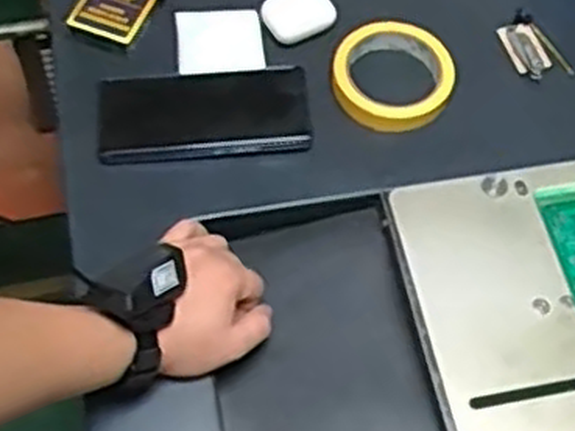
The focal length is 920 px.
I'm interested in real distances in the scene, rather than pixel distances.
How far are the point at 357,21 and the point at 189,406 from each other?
0.356m

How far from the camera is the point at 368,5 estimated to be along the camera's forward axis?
782mm

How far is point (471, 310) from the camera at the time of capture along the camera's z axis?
65.5 centimetres

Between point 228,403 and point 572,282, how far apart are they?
0.265 m

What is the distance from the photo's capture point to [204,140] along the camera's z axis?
28.59 inches

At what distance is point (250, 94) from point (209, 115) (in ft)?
0.137

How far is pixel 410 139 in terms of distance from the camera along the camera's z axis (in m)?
0.751

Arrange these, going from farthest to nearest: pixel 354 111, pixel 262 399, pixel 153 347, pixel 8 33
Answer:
1. pixel 8 33
2. pixel 354 111
3. pixel 262 399
4. pixel 153 347

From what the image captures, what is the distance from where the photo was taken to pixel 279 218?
0.726 m

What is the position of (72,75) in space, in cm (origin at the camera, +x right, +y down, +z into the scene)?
(-17.3, -11.3, 74.3)

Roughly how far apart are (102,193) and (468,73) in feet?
1.031

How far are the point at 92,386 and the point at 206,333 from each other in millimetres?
89

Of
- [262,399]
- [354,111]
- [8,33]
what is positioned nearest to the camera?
[262,399]

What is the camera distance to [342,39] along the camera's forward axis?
0.770 m

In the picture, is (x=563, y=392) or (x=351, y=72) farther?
(x=351, y=72)

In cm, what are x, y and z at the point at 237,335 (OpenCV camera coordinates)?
(-3.4, 8.2, 62.9)

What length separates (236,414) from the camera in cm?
66.4

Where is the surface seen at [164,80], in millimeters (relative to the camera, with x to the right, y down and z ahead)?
(-100, -111, 752)

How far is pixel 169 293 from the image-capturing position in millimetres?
589

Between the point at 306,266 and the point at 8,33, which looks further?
the point at 8,33

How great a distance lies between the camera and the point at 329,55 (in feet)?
2.559

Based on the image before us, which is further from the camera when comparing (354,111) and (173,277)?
(354,111)

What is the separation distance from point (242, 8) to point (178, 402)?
1.140 ft
